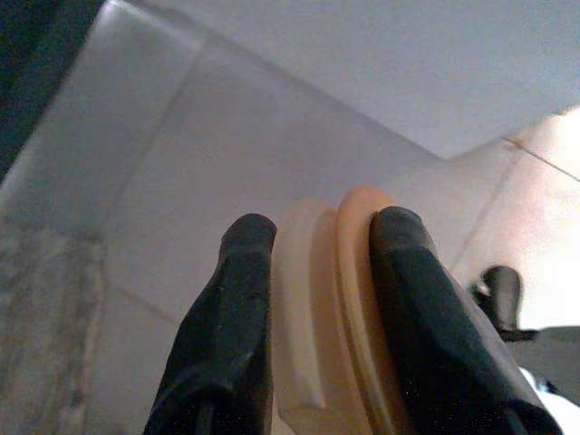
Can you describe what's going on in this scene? Two black gripper fingers are holding a pale, orange-tinted object with rounded edges above a light tiled floor. A smooth grey surface runs across the top, and a rough, mottled grey-brown patch is visible at the left. The background is rather blurry, with brighter light falling on the tiles at the right.
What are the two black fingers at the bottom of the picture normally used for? They are used for grasping and holding objects.
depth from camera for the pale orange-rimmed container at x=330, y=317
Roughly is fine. Along the camera's viewing axis, the pale orange-rimmed container at x=330, y=317 is 7 centimeters out.
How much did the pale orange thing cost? I can't tell its price from the photo.
